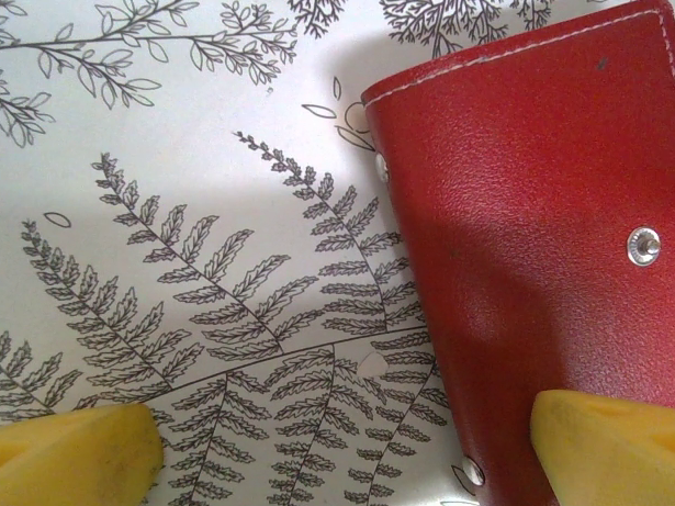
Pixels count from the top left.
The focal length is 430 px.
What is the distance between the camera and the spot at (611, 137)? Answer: 0.091 meters
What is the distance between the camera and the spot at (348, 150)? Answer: 0.099 meters
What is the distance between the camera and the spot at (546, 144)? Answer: 0.089 meters
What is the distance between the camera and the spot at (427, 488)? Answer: 0.105 meters
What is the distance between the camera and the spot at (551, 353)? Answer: 0.090 meters
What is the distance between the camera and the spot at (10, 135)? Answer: 0.085 meters
